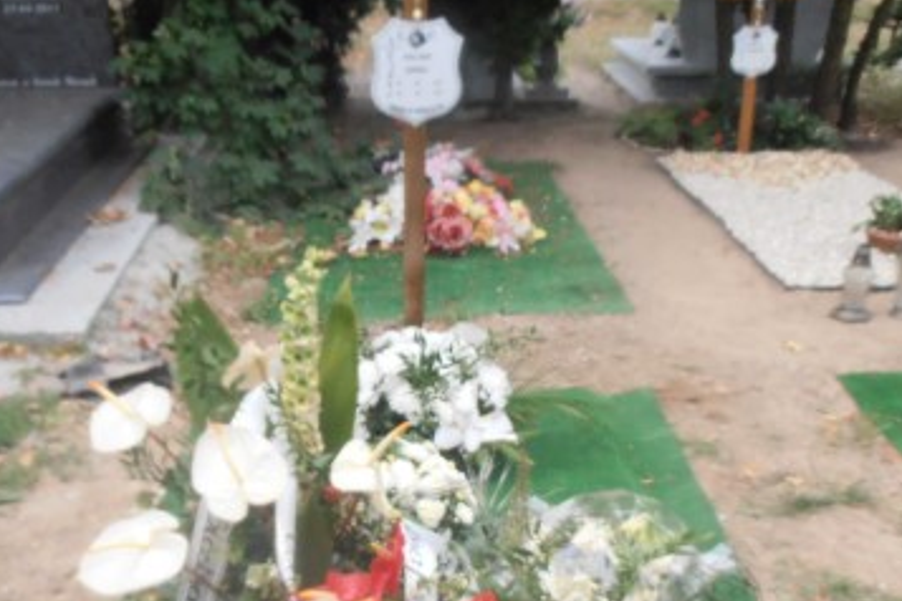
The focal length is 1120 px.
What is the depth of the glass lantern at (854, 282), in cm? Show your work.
Endpoints: (869, 244), (845, 323)
True size ≈ 32.4 cm
Size in pixels = √((869 − 845)² + (323 − 244)²) = 83 px
Distance = focal length × true size / size in pixels = 1120 × 32.4 / 83 = 437.2 cm
